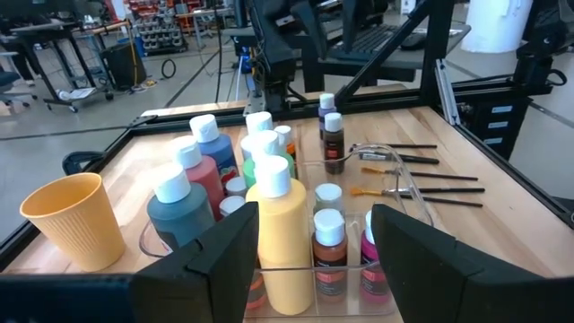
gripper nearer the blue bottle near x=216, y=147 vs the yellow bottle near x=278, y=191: the yellow bottle
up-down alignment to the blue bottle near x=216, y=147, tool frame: 4 centimetres down
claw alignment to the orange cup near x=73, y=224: 25 centimetres to the left and 12 centimetres down
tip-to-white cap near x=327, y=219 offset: 2 centimetres to the right, 8 centimetres down and 13 centimetres forward
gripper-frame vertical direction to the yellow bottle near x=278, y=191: down
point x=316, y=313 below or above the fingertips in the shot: below
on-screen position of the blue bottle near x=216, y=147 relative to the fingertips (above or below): above
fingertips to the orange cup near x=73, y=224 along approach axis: 18 centimetres
